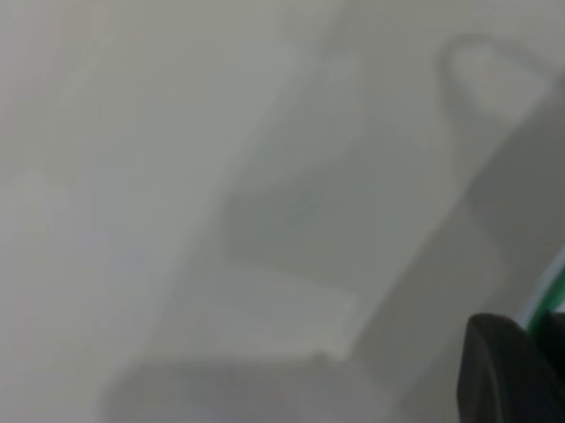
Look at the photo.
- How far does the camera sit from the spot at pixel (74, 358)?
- 22.8 cm
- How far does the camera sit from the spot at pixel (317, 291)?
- 23.6 cm
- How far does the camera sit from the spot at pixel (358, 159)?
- 24.9 cm
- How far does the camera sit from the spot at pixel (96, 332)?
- 23.0 cm
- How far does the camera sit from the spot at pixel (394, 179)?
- 24.7 cm
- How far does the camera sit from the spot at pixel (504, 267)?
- 24.1 cm
